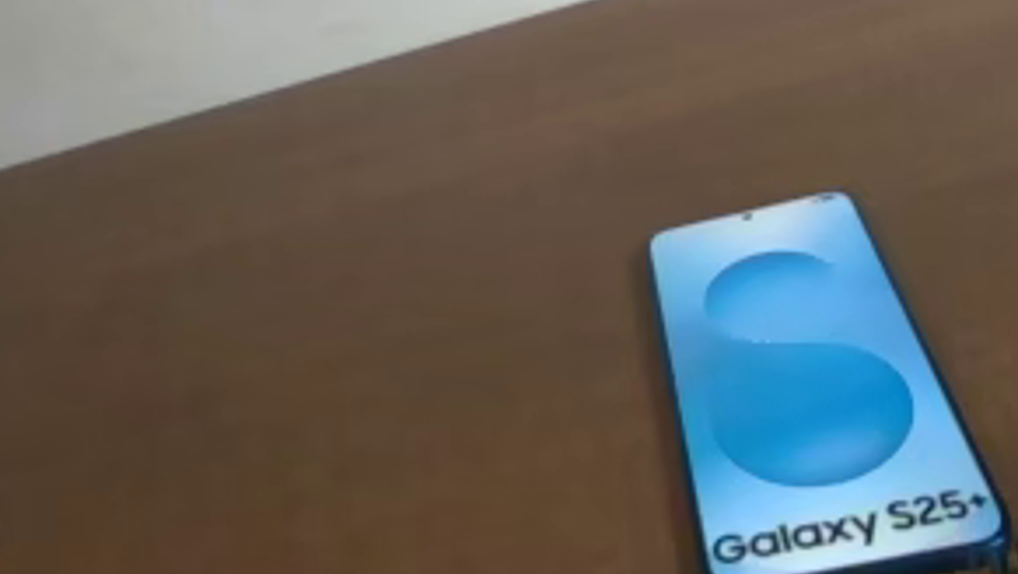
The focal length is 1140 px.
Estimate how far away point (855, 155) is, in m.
0.432
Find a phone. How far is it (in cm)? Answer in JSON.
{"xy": [844, 495], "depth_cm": 29.1}
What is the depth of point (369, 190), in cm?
51.0
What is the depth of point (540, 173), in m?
0.483
